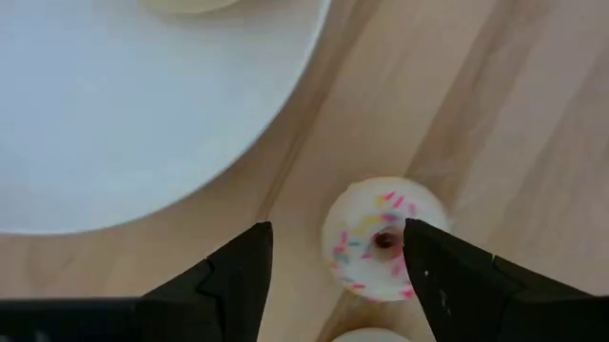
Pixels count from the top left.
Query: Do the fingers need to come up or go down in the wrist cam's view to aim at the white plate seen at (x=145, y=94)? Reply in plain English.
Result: I'd say up.
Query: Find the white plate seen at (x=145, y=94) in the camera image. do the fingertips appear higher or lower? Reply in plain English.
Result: The fingertips are lower in the camera image.
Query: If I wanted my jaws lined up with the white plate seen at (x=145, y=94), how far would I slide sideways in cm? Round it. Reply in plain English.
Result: 7 centimeters left, roughly.
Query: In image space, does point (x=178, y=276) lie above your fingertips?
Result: No.
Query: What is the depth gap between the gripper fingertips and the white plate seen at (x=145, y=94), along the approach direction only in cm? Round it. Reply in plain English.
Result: About 2 centimeters, forward only.
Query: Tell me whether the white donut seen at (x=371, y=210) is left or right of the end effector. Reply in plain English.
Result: Right.
